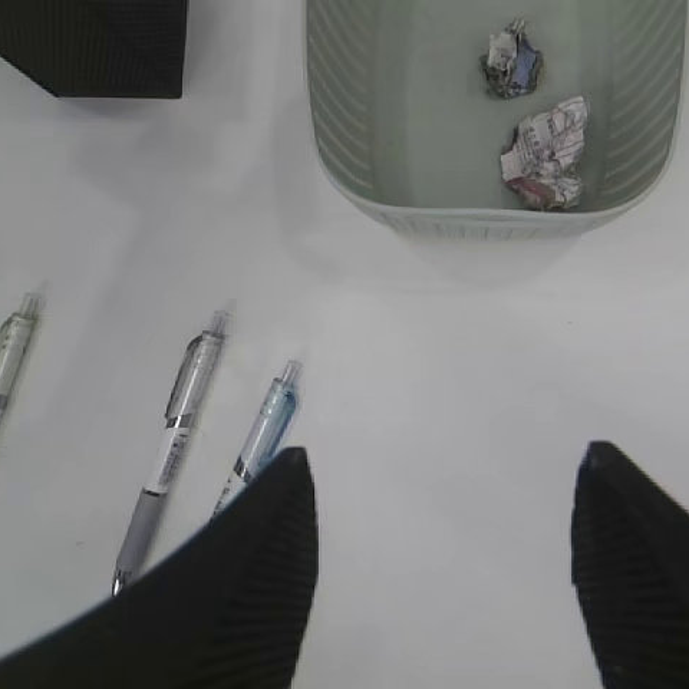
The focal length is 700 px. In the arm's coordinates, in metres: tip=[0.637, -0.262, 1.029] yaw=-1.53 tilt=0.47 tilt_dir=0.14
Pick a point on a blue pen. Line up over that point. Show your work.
Blue pen: at (279, 408)
Where the gripper would land: (455, 386)
Gap right in the picture: about -0.089 m
Gap up in the picture: about -0.010 m
Picture right, in the arm's axes = (cos(yaw), sin(yaw)) = (cos(-1.53), sin(-1.53)) = (0.041, -0.999)
Picture up, in the arm's axes = (-sin(yaw), cos(yaw)) = (0.999, 0.041)
Move = gap right * picture right + gap up * picture up = -0.089 * (0.041, -0.999) + (-0.010) * (0.999, 0.041) = (-0.014, 0.089) m
Goal = tip + move = (0.637, -0.262) + (-0.014, 0.089) = (0.623, -0.173) m
Distance to move = sqrt((-0.014)^2 + 0.089^2) = 0.090 m
Lined up to begin with (within 0.02 m)? 0.090 >= 0.02, so no
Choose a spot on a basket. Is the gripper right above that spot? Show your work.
Basket: at (409, 129)
Where the gripper would land: (455, 386)
Gap right in the picture: about -0.024 m
Gap up in the picture: about 0.139 m
Picture right, in the arm's axes = (cos(yaw), sin(yaw)) = (cos(-1.53), sin(-1.53)) = (0.041, -0.999)
Picture up, in the arm's axes = (-sin(yaw), cos(yaw)) = (0.999, 0.041)
Move = gap right * picture right + gap up * picture up = -0.024 * (0.041, -0.999) + 0.139 * (0.999, 0.041) = (0.138, 0.030) m
Goal = tip + move = (0.637, -0.262) + (0.138, 0.030) = (0.775, -0.232) m
Distance to move = sqrt(0.138^2 + 0.030^2) = 0.141 m
Lined up (within 0.02 m)? 0.141 >= 0.02, so no
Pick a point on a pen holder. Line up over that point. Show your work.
Pen holder: at (101, 49)
Where the gripper would land: (455, 386)
Gap right in the picture: about -0.166 m
Gap up in the picture: about 0.163 m
Picture right, in the arm's axes = (cos(yaw), sin(yaw)) = (cos(-1.53), sin(-1.53)) = (0.041, -0.999)
Picture up, in the arm's axes = (-sin(yaw), cos(yaw)) = (0.999, 0.041)
Move = gap right * picture right + gap up * picture up = -0.166 * (0.041, -0.999) + 0.163 * (0.999, 0.041) = (0.156, 0.173) m
Goal = tip + move = (0.637, -0.262) + (0.156, 0.173) = (0.793, -0.089) m
Distance to move = sqrt(0.156^2 + 0.173^2) = 0.233 m
Lined up to begin with (within 0.02 m)? 0.233 >= 0.02, so no
